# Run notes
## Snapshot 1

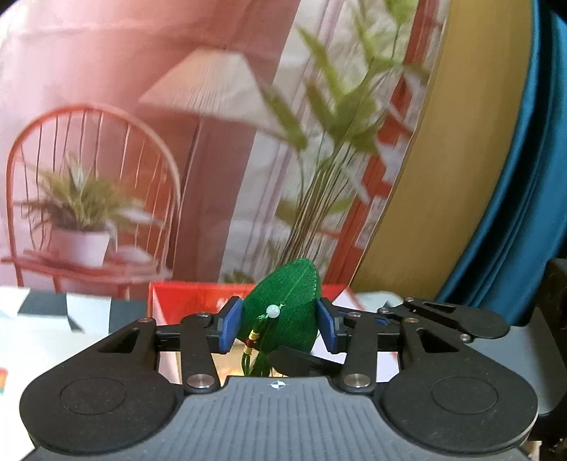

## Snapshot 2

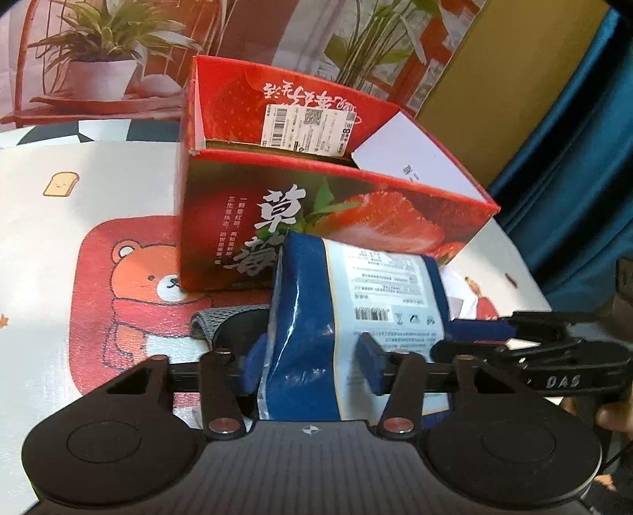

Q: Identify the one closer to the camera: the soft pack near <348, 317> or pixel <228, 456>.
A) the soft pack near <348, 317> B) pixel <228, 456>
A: B
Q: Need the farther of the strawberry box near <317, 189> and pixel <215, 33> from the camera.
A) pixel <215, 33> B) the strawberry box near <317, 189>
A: A
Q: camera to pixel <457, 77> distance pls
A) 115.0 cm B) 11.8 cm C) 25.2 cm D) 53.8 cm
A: D
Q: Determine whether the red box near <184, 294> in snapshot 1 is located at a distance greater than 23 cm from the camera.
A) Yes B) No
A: A
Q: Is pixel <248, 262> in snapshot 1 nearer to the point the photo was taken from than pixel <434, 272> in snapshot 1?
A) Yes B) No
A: A
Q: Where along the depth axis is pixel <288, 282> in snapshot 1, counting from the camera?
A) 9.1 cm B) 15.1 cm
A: B
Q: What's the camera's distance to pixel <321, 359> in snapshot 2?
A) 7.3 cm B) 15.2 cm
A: B
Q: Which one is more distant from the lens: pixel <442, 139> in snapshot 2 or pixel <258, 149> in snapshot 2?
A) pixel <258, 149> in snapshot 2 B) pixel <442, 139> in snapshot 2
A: B
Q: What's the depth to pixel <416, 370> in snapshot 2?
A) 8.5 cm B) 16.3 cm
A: A
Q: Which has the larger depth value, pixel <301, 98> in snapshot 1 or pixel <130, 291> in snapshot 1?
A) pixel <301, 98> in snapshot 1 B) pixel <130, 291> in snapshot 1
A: B
